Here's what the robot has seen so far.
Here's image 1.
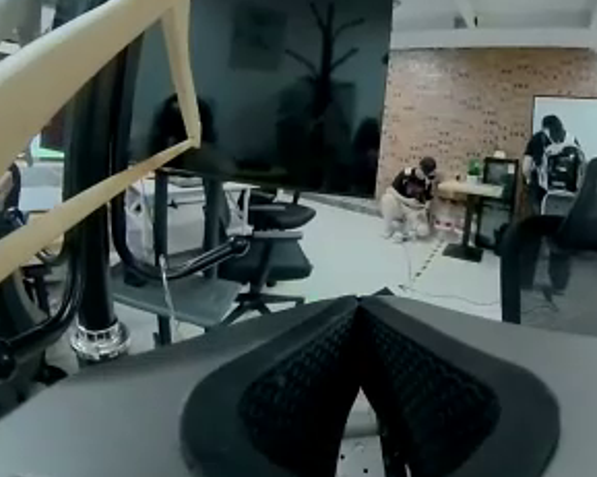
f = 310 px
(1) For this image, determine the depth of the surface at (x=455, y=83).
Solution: 314 cm
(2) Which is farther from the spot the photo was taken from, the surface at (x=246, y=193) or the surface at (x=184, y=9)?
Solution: the surface at (x=246, y=193)
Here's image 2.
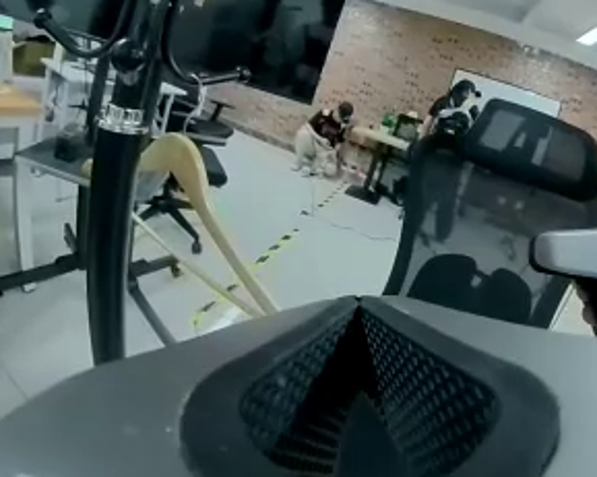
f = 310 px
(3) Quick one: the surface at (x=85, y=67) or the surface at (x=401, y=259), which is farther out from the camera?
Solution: the surface at (x=85, y=67)
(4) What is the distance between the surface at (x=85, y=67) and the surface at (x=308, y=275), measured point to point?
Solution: 180 cm
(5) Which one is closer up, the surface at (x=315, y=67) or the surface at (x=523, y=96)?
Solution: the surface at (x=315, y=67)
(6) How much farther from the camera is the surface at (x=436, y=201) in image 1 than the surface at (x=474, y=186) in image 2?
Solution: 263 cm
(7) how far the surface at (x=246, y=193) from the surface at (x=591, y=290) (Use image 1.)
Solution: 200 cm
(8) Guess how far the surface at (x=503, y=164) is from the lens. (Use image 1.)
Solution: 278 cm
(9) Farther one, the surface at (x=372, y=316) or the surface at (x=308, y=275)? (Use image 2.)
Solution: the surface at (x=308, y=275)
